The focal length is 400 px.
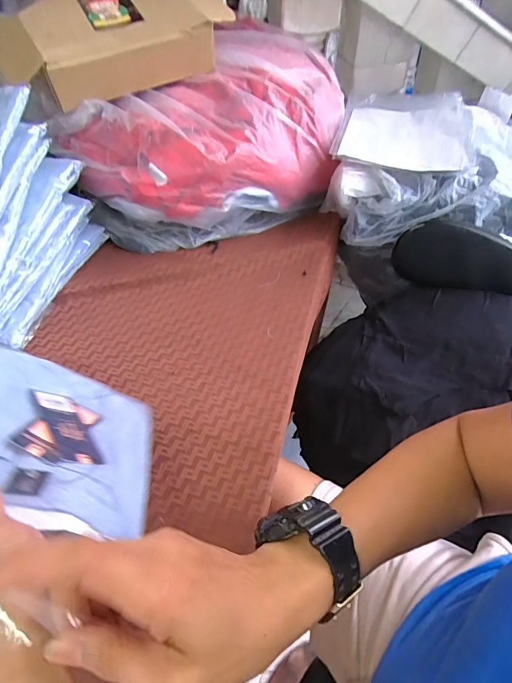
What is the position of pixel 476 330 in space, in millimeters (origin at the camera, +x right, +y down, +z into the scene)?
(331, -17, 599)

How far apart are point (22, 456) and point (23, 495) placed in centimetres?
4.6

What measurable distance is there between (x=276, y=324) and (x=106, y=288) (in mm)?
305

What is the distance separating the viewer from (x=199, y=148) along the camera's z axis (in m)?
0.614

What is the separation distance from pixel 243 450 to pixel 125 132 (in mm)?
508

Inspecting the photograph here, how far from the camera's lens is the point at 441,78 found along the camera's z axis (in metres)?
0.920

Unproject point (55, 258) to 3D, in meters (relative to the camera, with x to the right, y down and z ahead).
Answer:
(-0.320, -0.132, 0.637)

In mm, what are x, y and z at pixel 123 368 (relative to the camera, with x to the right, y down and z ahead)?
(-196, 40, 590)

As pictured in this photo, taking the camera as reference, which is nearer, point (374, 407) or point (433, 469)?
point (433, 469)

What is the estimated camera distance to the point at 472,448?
30.7 centimetres

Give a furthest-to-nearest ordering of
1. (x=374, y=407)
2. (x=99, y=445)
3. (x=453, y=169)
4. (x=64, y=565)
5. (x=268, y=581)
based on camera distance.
(x=453, y=169)
(x=374, y=407)
(x=99, y=445)
(x=268, y=581)
(x=64, y=565)

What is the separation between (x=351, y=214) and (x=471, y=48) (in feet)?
1.575

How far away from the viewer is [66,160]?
0.644 m

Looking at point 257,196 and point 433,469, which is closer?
point 433,469

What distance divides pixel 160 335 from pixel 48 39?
47.0cm

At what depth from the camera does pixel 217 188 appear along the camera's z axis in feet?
2.122

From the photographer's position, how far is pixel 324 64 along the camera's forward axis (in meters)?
0.769

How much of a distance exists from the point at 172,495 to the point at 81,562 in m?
0.301

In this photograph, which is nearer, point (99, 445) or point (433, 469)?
point (433, 469)

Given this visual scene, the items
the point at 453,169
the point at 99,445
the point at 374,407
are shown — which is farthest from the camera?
the point at 453,169

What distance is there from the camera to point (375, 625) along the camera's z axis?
44.4cm

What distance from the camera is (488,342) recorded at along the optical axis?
1.884ft

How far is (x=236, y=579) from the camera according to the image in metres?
0.213
